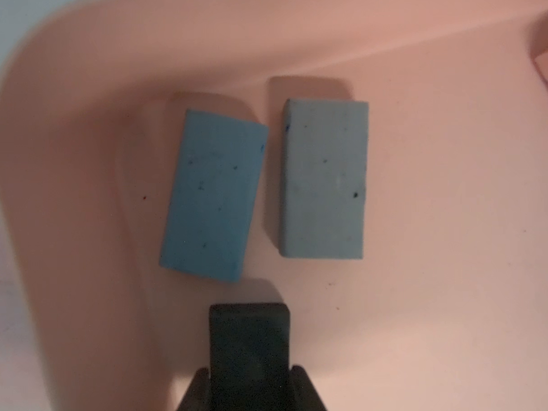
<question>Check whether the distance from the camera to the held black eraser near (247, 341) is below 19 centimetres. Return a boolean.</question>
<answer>true</answer>
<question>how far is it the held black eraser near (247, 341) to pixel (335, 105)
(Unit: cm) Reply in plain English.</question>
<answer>About 6.6 centimetres, straight-line.</answer>
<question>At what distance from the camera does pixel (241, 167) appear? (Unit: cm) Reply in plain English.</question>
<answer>About 8.5 centimetres from the camera.</answer>
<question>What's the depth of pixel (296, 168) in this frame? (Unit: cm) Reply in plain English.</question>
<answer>About 8.6 centimetres.</answer>
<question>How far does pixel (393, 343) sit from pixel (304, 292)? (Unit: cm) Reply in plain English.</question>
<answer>Just about 3.5 centimetres.</answer>
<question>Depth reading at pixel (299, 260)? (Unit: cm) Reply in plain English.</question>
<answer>Somewhere near 9.7 centimetres.</answer>
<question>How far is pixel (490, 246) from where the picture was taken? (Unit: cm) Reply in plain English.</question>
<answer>The depth is 10.7 centimetres.</answer>
